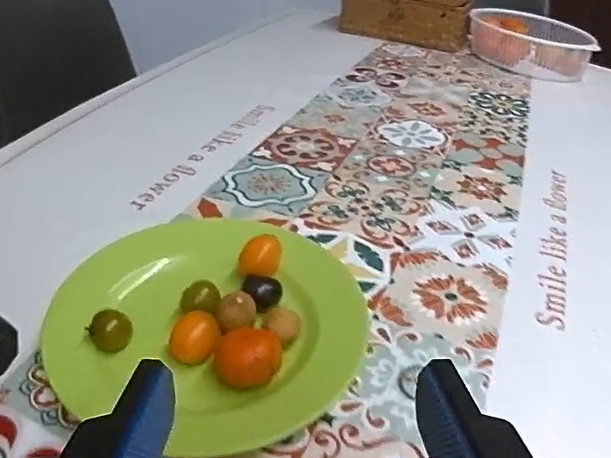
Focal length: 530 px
Would a small pan to the left move the green plate at (141, 276) closer to the edge of the picture?

no

If a report wrongly lists one of the orange tomato at (246, 354) or the green plate at (141, 276) as the smaller, which one does it list?

the green plate

A hand reaching in from which edge of the photo is less likely to knock the white basket at (552, 51), right or left?

left

